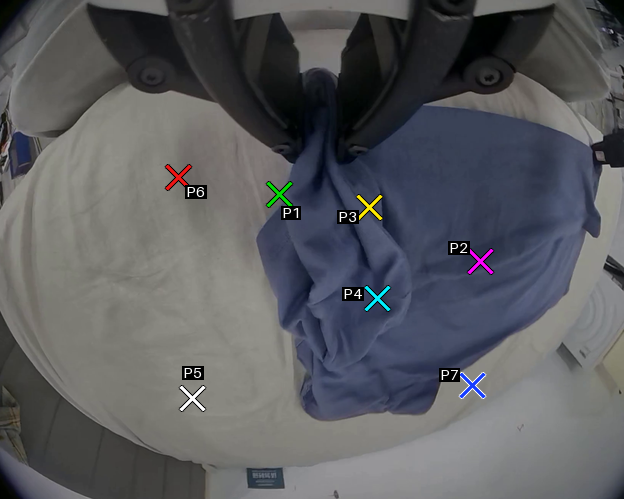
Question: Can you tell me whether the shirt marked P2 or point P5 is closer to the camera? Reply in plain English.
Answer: Looks like the shirt marked P2.

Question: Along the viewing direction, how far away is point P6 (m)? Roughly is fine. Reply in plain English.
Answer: That's 0.12 metres.

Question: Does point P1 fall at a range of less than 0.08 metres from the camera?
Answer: No.

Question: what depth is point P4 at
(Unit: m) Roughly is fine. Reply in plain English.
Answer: Depth: 0.15 metres.

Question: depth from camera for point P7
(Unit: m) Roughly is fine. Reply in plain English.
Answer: About 0.36 metres from the camera.

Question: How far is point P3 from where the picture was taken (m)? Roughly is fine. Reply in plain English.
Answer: Looks like 0.13 metres.

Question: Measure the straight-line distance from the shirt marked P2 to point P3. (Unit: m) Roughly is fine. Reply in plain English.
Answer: ~0.14 metres

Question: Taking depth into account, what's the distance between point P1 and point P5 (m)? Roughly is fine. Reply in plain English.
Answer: Close to 0.30 metres.

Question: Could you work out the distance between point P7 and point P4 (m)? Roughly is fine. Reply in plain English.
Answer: I'd say 0.48 metres.

